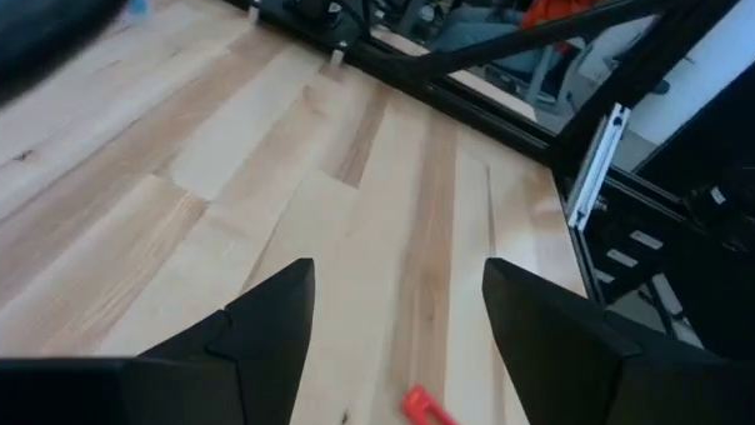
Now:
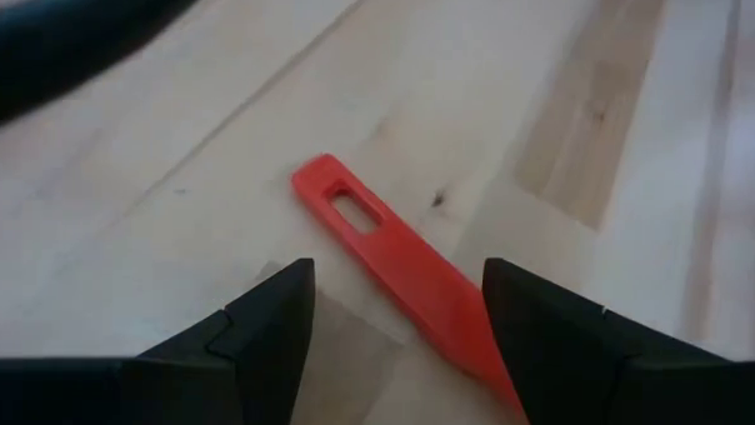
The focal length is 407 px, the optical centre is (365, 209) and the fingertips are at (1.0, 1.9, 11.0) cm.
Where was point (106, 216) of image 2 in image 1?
out of view
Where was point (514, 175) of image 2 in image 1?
[387, 384]
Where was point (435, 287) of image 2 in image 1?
out of view
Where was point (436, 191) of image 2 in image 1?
[343, 410]
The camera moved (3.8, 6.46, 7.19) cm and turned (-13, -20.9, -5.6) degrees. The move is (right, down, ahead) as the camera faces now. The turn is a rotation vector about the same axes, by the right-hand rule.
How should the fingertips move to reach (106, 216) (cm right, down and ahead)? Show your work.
In image 1: out of view, so can't triangulate
Estimated depth ≈ 11.3 cm
Right of the camera = (x − centre x) × depth / focal length = (106 − 365) × 11.3 / 407 = -7.2 cm
Down from the camera = (y − centre y) × depth / focal length = (216 − 209) × 11.3 / 407 = 0.2 cm
Offset = (right, down, depth) − fingertips = (-7.2, 0.2, 11.3) − (1.0, 1.9, 11.0) = (-8.2, -1.7, 0.3) cm
If I closed now, would that point be between the fingertips? no
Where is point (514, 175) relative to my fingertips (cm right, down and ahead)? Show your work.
In image 1: (387, 384)
Lens distortion: small
Corrected for the turn = (387, 384) rotated by (13, 20.9, 5.6) degrees = (525, 300)
Shift in y = 300 − 175 = 125 px
Pixels from centre = 300 − 209 = 91 px
Depth = (focal length × move down − pixels from centre × move ahead) / shift = (407 × 6.46 − 91 × 7.19) / 125 = (2629.22 − 654.29) / 125 = 1974.93 / 125 = 15.8 cm
Right of the camera = (x − centre x) × depth / focal length = (514 − 365) × 15.8 / 407 = 5.8 cm
Down from the camera = (y − centre y) × depth / focal length = (175 − 209) × 15.8 / 407 = -1.3 cm
Offset = (right, down, depth) − fingertips = (5.8, -1.3, 15.8) − (1.0, 1.9, 11.0) = (4.8, -3.2, 4.8) cm
If I closed now, would that point be between the fingertips? no
